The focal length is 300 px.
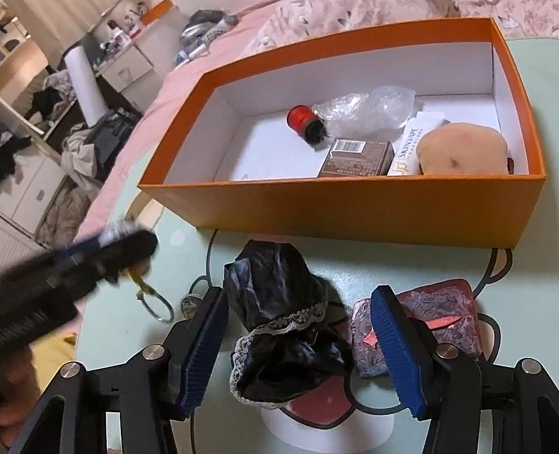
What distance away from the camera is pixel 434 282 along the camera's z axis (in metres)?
0.143

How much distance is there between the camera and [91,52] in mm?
1503

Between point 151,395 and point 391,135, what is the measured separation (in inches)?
8.01

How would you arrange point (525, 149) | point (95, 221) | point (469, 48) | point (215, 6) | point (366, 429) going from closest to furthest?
point (525, 149) → point (366, 429) → point (469, 48) → point (95, 221) → point (215, 6)

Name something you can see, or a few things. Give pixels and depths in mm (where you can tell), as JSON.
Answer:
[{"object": "red spool", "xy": [306, 121], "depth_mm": 216}, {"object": "patterned red pouch", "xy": [448, 304], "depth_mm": 112}, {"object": "brown packet", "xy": [355, 158], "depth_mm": 183}, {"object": "black lace cloth", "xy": [284, 322]}, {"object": "clear plastic bag", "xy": [367, 105]}, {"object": "box", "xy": [347, 204], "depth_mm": 140}]

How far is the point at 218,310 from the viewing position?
0.337ft

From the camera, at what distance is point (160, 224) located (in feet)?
0.946

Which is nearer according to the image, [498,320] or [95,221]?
[498,320]

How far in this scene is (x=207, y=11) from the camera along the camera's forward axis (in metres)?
1.236

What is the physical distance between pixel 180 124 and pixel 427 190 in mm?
205

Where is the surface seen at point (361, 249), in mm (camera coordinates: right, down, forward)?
(48, 13, 173)

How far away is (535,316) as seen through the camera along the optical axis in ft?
0.343

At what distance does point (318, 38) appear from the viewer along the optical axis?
19.7 centimetres

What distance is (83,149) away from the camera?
4.734ft

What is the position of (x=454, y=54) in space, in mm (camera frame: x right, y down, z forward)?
(120, -120, 158)

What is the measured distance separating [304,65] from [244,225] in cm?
13.7

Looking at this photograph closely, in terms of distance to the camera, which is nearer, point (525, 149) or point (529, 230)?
point (525, 149)

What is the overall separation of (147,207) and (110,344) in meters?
0.166
